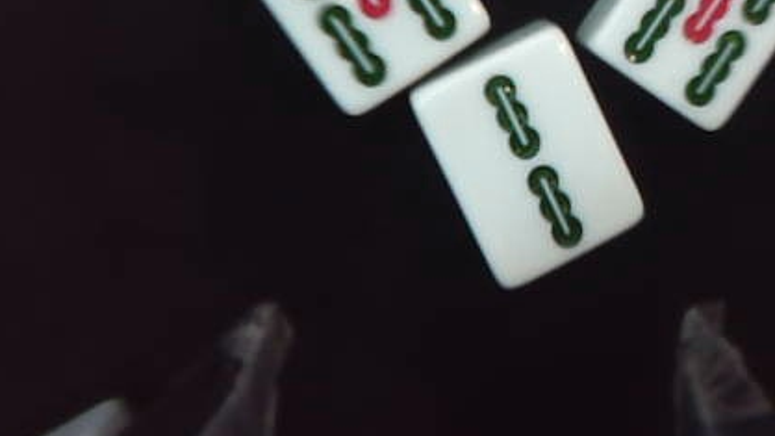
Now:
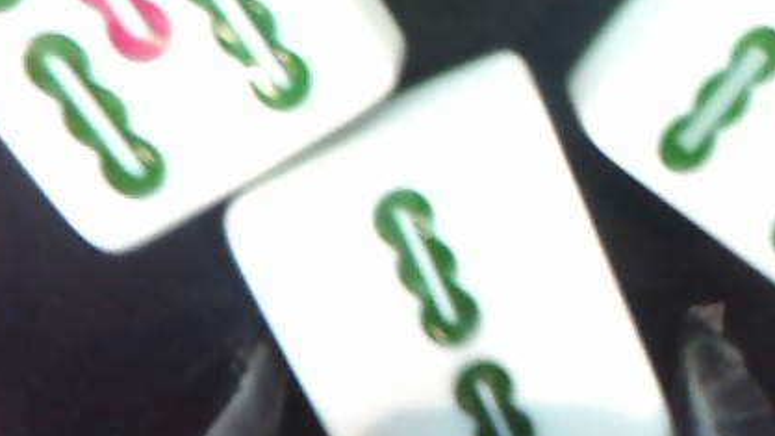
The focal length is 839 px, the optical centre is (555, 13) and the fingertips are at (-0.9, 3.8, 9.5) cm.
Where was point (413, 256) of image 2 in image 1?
[505, 110]
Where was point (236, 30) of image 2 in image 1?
[421, 1]
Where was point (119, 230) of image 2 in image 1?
[360, 102]
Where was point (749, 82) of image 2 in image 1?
[667, 15]
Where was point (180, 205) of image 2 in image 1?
[392, 87]
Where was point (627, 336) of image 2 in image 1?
[614, 151]
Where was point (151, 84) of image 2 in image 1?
[380, 28]
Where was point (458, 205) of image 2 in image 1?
[527, 83]
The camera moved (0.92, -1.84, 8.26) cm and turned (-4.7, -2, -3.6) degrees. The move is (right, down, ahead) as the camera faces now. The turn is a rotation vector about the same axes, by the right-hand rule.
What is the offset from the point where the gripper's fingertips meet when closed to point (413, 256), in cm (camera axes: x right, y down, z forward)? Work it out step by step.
Same point in image 1: (505, 110)
Lens distortion: small
Corrected for the turn = (505, 110) rotated by (4.7, 2, 3.6) degrees = (531, 38)
Disparity in y = 38 - 256 = -218 px
Pixels from centre = 38 - 13 = 25 px
Depth = (focal length × move down - pixels from centre × move ahead) / disparity = (839 × (-1.84) - 25 × 8.26) / (-218) = (-1543.76 - 206.5) / (-218) = -1750.26 / (-218) = 8.0 cm
Right of the camera = (x - centre x) × depth / focal length = (413 - 555) × 8.0 / 839 = -1.4 cm
Down from the camera = (y - centre y) × depth / focal length = (256 - 13) × 8.0 / 839 = 2.3 cm
Offset = (right, down, depth) - fingertips = (-1.4, 2.3, 8.0) - (-0.9, 3.8, 9.5) = (-0.5, -1.5, -1.5) cm
Between the fingers? no
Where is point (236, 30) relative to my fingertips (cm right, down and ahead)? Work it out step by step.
Same point in image 1: (421, 1)
Lens distortion: small
Corrected for the turn = (421, 1) rotated by (4.7, 2, 3.6) degrees = (453, -75)
Disparity in x = 453 - 236 = 217 px
Pixels from centre = 453 - 555 = -102 px
Depth = (focal length × move right - pixels from centre × move ahead) / disparity = (839 × 0.92 - (-102) × 8.26) / 217 = (771.88 - (-842.52)) / 217 = 1614.4 / 217 = 7.4 cm
Right of the camera = (x - centre x) × depth / focal length = (236 - 555) × 7.4 / 839 = -2.8 cm
Down from the camera = (y - centre y) × depth / focal length = (30 - 13) × 7.4 / 839 = 0.1 cm
Offset = (right, down, depth) - fingertips = (-2.8, 0.1, 7.4) - (-0.9, 3.8, 9.5) = (-1.9, -3.7, -2.1) cm
Between the fingers? no
